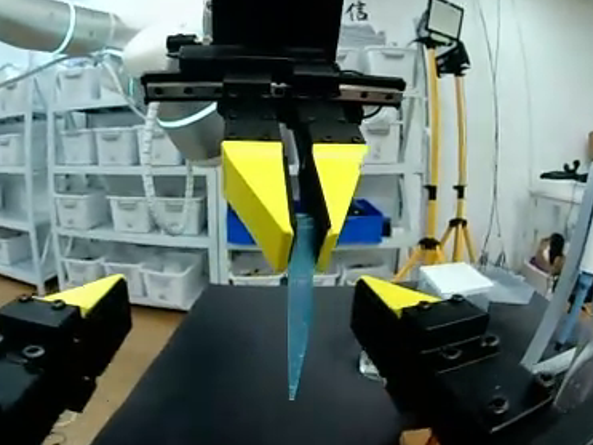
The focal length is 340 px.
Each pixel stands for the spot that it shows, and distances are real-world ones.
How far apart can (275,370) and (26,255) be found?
9.306 ft

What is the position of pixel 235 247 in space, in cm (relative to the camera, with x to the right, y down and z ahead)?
(-33.4, 14.1, 186.5)

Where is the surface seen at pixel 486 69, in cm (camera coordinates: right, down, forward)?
(154.3, -108.3, 214.3)

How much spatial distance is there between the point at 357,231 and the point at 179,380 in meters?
1.49

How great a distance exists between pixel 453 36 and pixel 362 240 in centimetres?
123.3

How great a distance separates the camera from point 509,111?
2.22m

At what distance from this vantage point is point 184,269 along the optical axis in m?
1.97

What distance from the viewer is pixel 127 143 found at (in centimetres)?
176.6

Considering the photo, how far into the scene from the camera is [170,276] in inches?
73.16

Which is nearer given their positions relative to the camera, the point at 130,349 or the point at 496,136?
the point at 130,349

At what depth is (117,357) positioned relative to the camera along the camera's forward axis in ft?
4.85

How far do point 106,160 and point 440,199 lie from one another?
227.6 cm

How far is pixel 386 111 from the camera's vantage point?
1.62 meters

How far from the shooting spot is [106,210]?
81.93 inches

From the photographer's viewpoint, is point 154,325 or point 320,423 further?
point 154,325

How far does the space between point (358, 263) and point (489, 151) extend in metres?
1.32

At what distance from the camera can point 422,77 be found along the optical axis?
1.68 m

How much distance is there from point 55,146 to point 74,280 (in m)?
0.95

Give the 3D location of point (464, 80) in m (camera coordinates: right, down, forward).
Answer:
(1.311, -0.983, 2.166)

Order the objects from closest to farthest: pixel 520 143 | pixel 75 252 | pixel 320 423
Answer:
1. pixel 320 423
2. pixel 75 252
3. pixel 520 143

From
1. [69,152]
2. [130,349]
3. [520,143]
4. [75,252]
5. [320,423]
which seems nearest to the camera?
[320,423]

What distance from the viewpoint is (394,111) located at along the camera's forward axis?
1.62 meters

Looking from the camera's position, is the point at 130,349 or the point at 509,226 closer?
the point at 130,349
